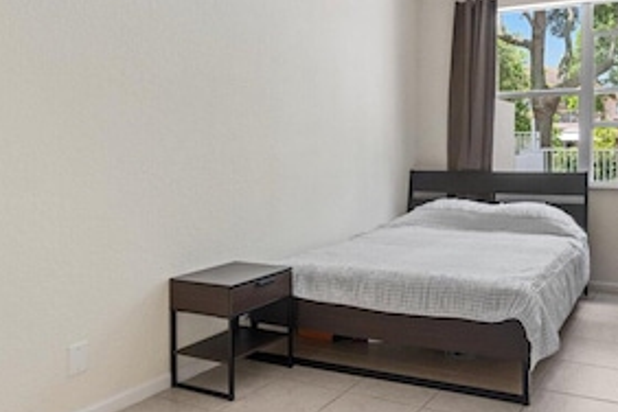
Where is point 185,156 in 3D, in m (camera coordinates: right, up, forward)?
(-0.59, 0.27, 3.06)

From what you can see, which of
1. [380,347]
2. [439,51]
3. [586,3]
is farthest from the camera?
[439,51]

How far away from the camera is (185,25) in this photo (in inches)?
117

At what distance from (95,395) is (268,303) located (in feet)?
2.61

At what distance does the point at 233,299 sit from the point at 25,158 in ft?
3.32

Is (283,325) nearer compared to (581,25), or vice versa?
(283,325)

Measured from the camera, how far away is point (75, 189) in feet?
8.55

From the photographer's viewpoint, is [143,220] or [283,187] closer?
[143,220]

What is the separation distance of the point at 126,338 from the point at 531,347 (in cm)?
181

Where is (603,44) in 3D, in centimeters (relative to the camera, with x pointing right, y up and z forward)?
(245, 133, 425)

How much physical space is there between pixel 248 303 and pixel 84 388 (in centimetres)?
71

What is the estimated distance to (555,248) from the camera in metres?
3.36

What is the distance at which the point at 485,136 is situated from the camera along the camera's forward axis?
184 inches

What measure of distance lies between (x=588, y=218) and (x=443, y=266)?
6.55ft

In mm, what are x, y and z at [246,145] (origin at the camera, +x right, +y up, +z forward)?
(-325, 365, 3416)

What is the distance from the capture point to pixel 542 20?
459cm

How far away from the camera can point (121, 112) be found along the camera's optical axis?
274cm

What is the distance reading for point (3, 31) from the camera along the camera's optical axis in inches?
91.4

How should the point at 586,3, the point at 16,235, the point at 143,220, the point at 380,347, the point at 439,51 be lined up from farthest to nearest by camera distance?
the point at 439,51, the point at 586,3, the point at 380,347, the point at 143,220, the point at 16,235

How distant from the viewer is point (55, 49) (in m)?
2.48

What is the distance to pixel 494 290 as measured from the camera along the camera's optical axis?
258 centimetres

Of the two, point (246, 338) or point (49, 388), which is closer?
point (49, 388)

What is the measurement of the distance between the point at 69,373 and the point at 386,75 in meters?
3.13
